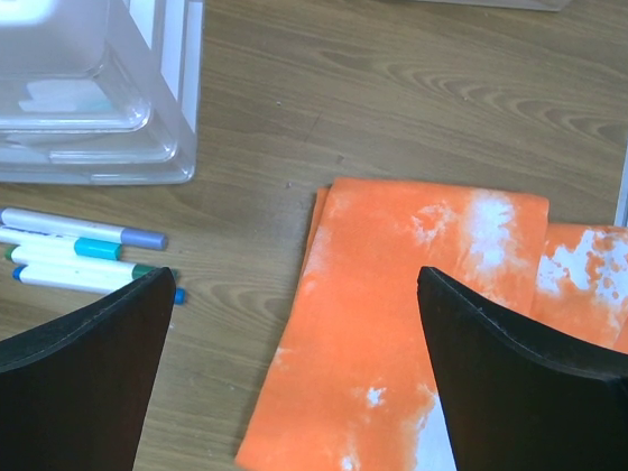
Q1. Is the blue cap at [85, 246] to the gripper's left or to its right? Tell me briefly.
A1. left

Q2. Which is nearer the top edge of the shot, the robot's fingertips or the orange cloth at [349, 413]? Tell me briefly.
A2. The robot's fingertips are closer to the top edge than the orange cloth at [349, 413].

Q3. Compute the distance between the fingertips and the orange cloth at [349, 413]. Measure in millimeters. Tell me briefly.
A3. About 208 mm from the orange cloth at [349, 413].

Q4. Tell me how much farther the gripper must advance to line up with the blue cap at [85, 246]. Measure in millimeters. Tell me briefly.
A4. Still 113 mm.

